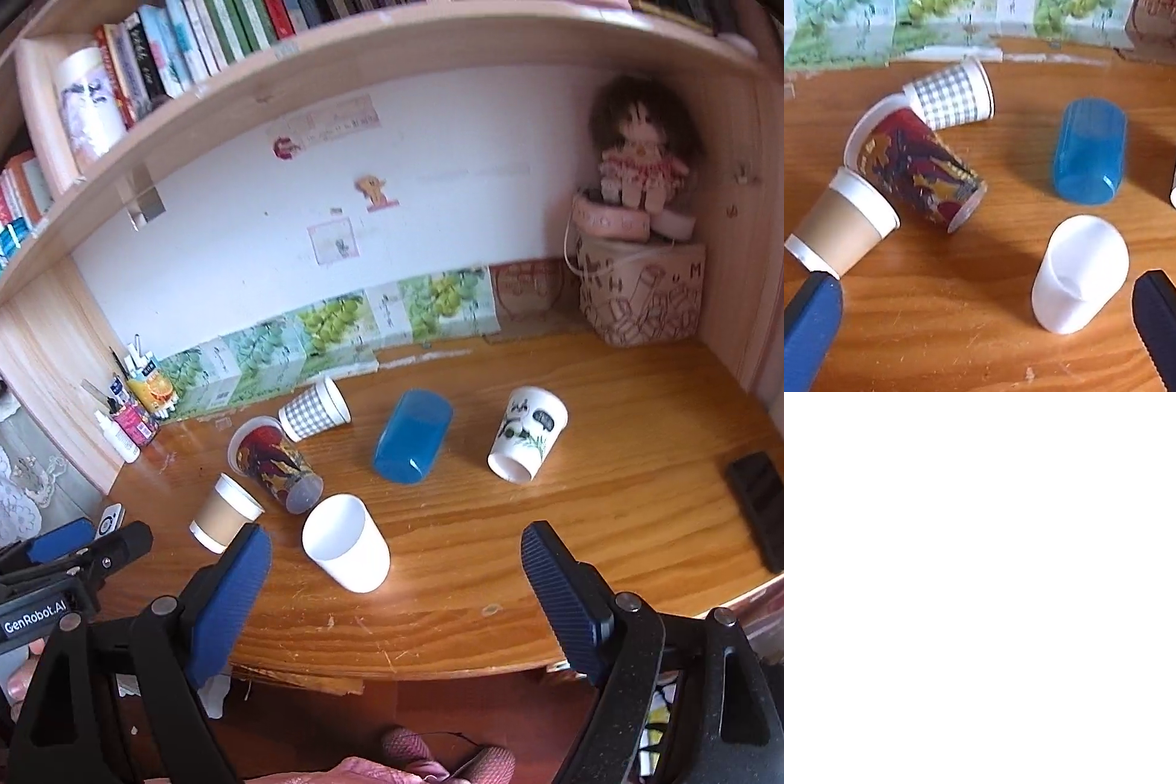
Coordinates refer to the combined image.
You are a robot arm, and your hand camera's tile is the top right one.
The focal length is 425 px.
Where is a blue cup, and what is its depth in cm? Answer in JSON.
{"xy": [1090, 150], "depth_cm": 39.3}
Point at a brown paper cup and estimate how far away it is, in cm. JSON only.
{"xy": [844, 224], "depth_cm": 31.6}
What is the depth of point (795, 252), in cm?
30.0
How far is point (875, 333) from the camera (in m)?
0.32
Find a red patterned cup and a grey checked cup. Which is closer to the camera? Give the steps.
Red patterned cup: pixel (917, 169), depth ≈ 35.0 cm
Grey checked cup: pixel (955, 96), depth ≈ 43.0 cm
Depths: 35.0 < 43.0
Closer to the camera: red patterned cup
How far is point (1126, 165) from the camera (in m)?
0.46
